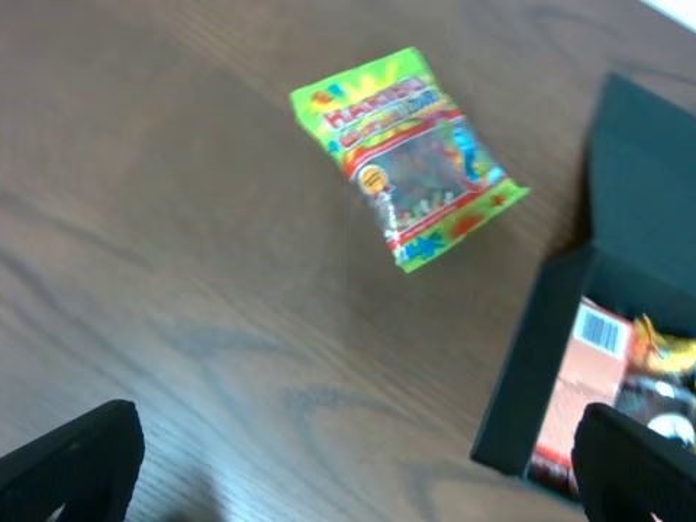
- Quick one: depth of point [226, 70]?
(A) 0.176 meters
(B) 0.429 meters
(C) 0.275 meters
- B
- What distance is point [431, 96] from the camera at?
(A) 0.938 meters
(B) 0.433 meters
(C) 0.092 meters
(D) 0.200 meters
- B
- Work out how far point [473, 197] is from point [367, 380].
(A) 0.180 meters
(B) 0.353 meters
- A
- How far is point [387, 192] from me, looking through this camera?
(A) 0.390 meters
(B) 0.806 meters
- A
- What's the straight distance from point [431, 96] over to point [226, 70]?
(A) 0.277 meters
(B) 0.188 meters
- B
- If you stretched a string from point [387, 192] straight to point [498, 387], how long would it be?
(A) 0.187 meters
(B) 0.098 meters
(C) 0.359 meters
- A
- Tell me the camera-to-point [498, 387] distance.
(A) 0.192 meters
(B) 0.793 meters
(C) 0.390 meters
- C
